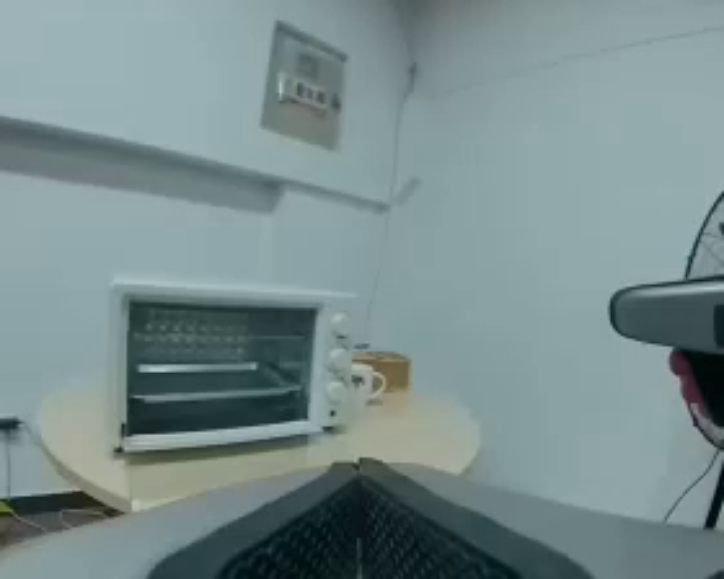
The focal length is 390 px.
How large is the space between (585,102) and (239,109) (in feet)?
4.893

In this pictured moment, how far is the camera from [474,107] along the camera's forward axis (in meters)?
1.838

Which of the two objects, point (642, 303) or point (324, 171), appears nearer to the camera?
point (642, 303)

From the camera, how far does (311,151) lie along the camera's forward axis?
1.788 m

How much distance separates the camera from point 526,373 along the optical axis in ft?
5.254

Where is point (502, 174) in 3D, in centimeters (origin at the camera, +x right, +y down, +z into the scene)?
(65.9, -53.0, 172.5)

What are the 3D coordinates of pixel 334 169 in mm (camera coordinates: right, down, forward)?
(-132, -601, 1886)

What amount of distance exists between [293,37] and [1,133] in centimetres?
134.2

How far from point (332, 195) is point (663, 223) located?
1460mm

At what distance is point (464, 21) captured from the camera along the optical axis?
1878 mm

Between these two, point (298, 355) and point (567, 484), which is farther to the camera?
point (567, 484)

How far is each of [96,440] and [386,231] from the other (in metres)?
1.827

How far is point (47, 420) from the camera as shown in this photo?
1.874 feet

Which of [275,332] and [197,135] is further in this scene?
[197,135]

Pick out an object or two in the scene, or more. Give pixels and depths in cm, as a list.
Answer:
- oven [231, 365]: 82.9 cm

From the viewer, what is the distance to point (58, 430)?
0.545 meters

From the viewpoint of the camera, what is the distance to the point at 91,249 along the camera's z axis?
51.64 inches

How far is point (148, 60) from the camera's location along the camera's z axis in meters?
1.239
